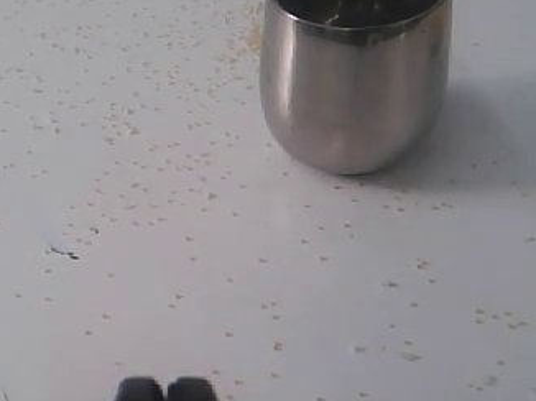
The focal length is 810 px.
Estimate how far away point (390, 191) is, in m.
0.332
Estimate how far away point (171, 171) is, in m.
0.354
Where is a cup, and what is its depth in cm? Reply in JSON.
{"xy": [357, 10], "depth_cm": 34.0}
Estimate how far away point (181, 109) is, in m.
0.384
